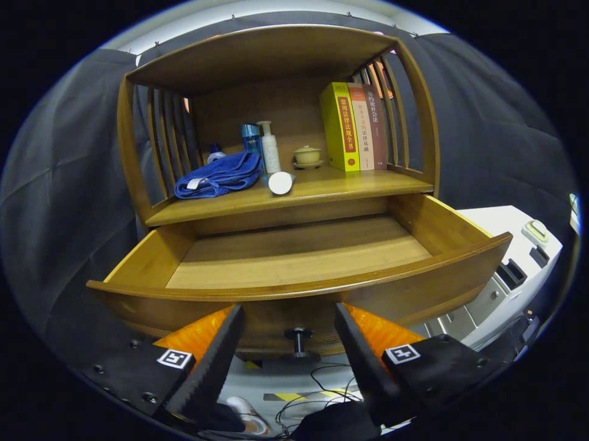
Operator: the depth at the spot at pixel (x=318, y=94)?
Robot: The depth is 54.4 cm.
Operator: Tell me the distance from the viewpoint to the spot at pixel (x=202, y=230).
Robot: 49.4 cm.
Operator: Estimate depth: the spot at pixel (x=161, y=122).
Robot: 36.7 cm or so.
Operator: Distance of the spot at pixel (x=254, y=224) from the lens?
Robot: Depth: 49.7 cm.
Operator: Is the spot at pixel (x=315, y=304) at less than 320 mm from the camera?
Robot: yes
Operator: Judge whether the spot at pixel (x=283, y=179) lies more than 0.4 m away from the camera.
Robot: no
